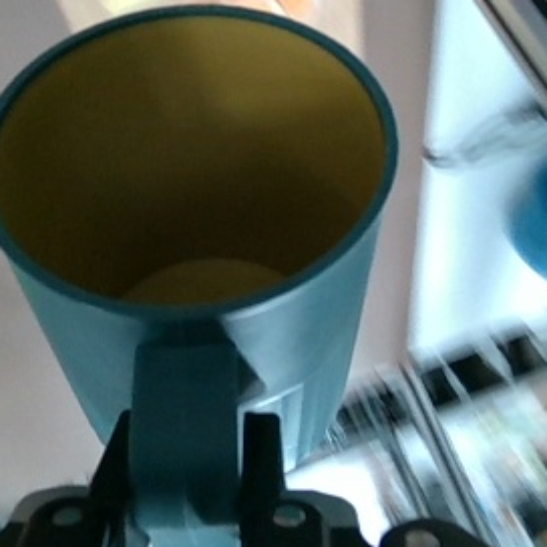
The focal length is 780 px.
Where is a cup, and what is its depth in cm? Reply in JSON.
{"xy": [188, 163], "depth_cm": 20.7}
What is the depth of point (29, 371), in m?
1.101
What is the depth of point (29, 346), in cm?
104.4
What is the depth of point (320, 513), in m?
0.120
